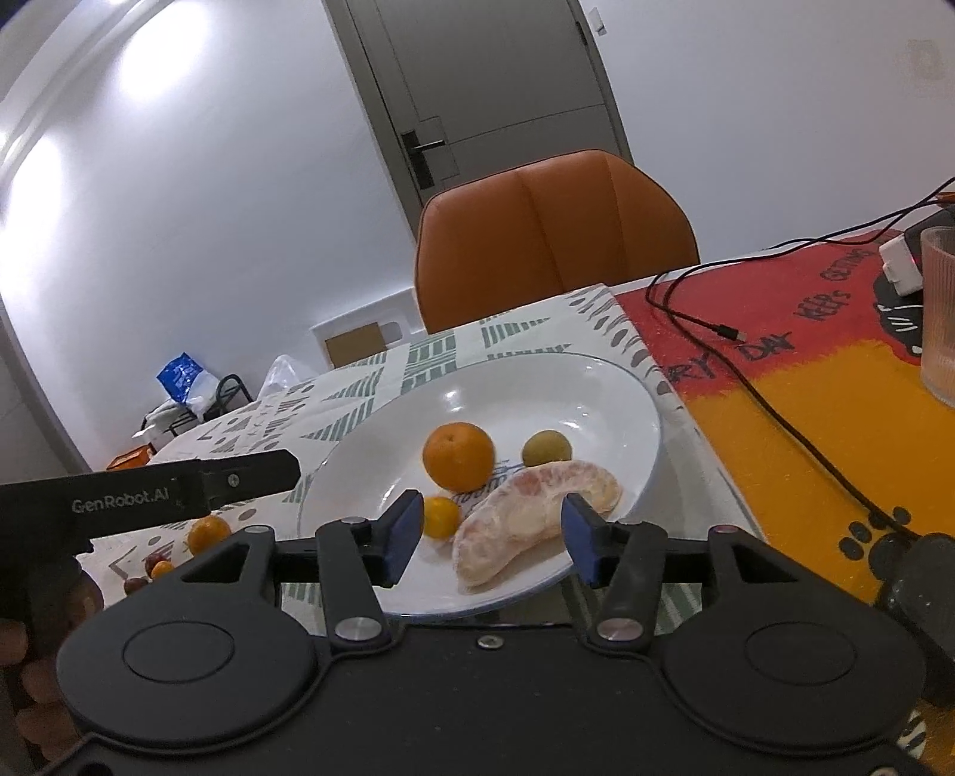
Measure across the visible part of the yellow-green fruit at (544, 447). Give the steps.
Actual size ≈ 2.6 cm
Edge pixels: (522, 451), (569, 443)
Size in the image = √((569 - 522)² + (451 - 443)²) = 48 px
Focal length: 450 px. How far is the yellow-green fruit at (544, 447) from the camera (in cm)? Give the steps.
Depth = focal length × actual size / size in the image = 450 × 2.6 / 48 = 24.4 cm
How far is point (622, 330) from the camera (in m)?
0.336
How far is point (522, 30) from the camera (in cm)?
121.3
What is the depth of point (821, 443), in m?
0.195
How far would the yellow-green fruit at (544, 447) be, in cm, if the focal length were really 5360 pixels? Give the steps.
Depth = focal length × actual size / size in the image = 5360 × 2.6 / 48 = 290.3 cm
